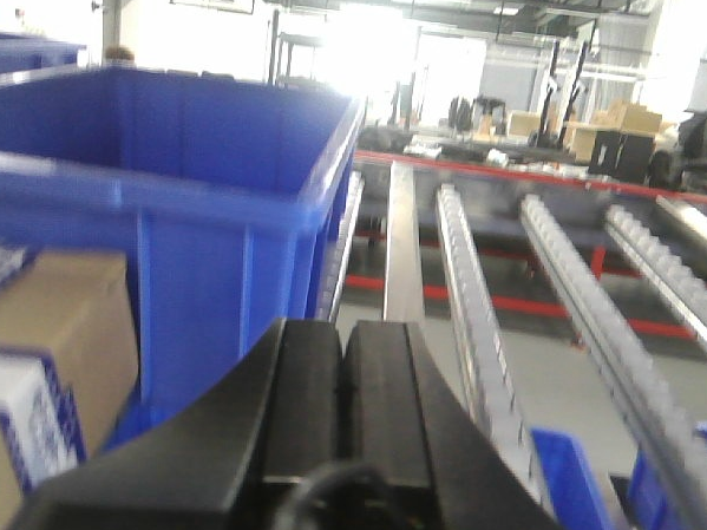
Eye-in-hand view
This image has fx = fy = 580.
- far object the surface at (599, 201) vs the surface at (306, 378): the surface at (599, 201)
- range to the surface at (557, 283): 838 mm
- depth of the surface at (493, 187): 1125 mm
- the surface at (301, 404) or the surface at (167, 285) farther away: the surface at (167, 285)
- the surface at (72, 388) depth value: 307 mm
